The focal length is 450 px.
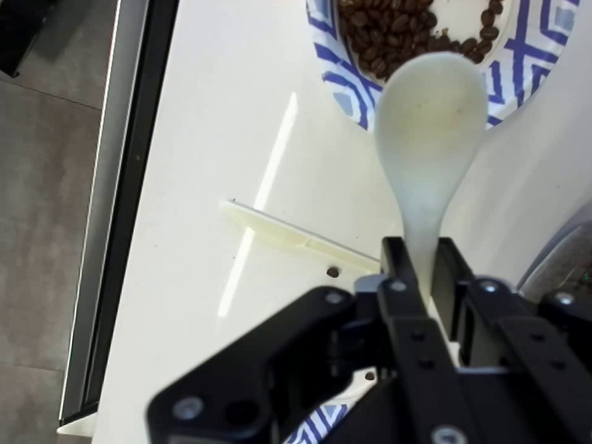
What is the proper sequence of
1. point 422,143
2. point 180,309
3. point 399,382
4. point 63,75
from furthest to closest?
point 63,75 > point 180,309 > point 422,143 > point 399,382

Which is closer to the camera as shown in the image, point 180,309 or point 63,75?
point 180,309

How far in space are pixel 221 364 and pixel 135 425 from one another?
0.79 inches

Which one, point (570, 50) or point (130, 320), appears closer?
point (570, 50)

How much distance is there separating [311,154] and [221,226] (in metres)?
0.084

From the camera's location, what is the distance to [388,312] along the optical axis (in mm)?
110

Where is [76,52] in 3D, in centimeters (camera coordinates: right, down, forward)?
(-49.6, -38.7, 107.7)

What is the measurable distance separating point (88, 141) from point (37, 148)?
12.5cm

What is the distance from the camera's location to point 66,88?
1.117 metres

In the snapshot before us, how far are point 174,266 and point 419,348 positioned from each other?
0.282 meters

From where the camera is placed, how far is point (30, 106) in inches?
44.68

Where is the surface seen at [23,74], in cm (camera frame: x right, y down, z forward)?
(-62.2, -33.9, 109.8)

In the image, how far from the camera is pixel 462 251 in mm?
351

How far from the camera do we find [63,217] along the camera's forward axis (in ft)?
4.218

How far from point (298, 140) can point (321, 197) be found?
0.045 m

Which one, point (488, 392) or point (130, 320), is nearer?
point (488, 392)

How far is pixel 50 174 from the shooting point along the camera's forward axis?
1.223 meters

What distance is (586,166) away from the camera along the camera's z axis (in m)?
0.319

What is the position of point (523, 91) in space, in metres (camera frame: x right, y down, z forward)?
(0.133, -0.076, 0.254)

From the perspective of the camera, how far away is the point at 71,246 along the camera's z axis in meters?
1.334

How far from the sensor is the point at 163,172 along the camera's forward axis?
31.1cm

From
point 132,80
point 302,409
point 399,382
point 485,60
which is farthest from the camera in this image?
point 132,80

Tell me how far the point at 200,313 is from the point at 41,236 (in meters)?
1.128
